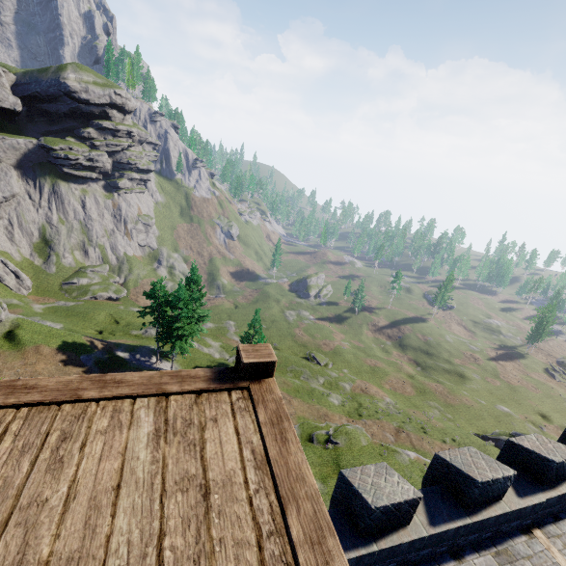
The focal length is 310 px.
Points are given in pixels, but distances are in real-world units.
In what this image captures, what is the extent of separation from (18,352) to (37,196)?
1782 inches

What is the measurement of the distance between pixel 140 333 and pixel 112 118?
5211 cm

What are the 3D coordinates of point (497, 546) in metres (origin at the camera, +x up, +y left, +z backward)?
(-6.81, -5.55, -8.26)

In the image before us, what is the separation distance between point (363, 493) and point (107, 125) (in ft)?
280

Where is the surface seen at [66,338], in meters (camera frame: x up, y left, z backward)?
(-6.77, 26.41, -37.64)

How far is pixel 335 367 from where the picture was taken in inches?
2298

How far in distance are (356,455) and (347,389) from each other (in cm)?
2146

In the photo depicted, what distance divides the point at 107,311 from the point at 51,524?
64.2 meters

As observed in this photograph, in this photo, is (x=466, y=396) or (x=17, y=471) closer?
(x=17, y=471)

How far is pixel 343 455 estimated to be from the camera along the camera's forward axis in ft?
96.7

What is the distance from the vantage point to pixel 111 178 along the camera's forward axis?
76.6 meters

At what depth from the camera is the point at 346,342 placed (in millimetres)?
72269

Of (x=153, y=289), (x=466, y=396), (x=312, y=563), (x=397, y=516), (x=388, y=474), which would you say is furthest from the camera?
(x=466, y=396)

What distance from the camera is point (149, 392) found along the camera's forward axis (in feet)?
8.09

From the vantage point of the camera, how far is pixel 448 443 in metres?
42.0

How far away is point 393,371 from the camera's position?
207 ft

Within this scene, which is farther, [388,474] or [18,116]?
[18,116]

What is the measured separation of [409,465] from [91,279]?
65.0 meters

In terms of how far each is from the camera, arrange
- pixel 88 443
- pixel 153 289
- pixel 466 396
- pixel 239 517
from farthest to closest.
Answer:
pixel 466 396 → pixel 153 289 → pixel 88 443 → pixel 239 517

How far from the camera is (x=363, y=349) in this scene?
233 feet

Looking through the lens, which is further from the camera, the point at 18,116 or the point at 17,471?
the point at 18,116

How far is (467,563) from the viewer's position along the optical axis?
7.78 m

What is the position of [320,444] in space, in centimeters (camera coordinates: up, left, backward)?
(-1590, -371, -3110)
